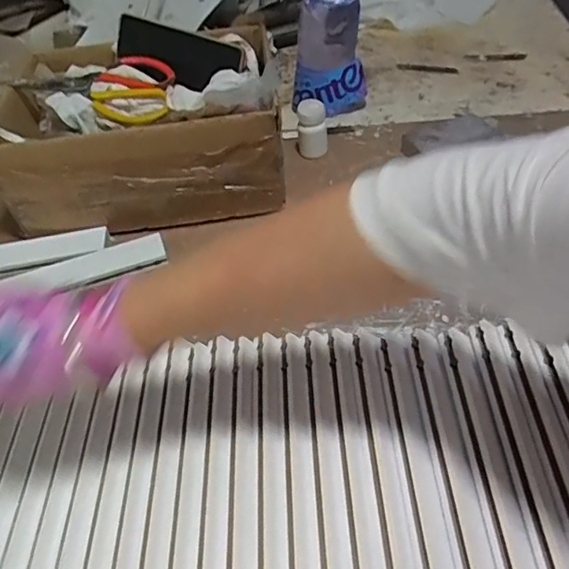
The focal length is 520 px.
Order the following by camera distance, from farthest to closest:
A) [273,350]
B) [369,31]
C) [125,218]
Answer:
1. [369,31]
2. [125,218]
3. [273,350]

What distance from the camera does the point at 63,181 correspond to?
568mm

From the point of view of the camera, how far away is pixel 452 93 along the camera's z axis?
2.608 feet

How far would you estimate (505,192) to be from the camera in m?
0.23

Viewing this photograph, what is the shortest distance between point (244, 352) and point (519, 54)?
2.304 feet

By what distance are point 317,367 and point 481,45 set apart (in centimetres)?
71.2

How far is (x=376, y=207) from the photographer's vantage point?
0.855 ft

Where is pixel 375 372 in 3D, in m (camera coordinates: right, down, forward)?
(0.072, 0.071, 0.414)

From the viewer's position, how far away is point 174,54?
0.68 m

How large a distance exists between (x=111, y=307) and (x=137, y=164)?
0.981 ft

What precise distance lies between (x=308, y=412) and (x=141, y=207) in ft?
1.09

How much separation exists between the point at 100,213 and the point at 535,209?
19.65 inches

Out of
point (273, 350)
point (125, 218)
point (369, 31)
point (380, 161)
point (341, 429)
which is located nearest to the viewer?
point (341, 429)

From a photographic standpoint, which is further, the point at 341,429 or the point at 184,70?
the point at 184,70

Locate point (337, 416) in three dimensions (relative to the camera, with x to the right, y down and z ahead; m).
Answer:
(0.039, 0.098, 0.383)

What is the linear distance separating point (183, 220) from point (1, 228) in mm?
235

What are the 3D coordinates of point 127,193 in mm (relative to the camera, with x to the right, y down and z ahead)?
(-176, -101, 585)

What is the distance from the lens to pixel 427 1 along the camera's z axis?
103.9 centimetres

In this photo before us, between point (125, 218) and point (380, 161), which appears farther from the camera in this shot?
point (380, 161)

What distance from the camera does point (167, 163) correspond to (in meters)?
0.56

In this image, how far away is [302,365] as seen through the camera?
1.379 feet

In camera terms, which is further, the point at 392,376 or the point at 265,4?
the point at 265,4

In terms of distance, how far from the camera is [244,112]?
532 millimetres
